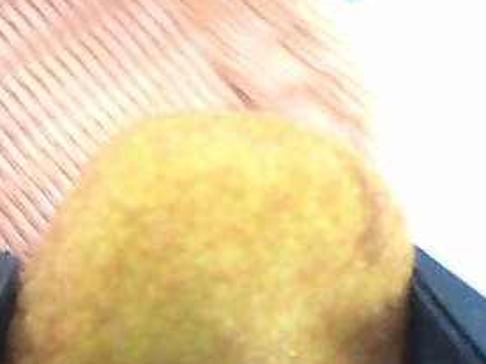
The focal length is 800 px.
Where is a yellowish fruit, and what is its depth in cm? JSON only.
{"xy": [205, 316], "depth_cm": 9.2}
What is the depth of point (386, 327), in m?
0.101
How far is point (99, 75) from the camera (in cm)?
29.3
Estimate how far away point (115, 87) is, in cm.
29.3
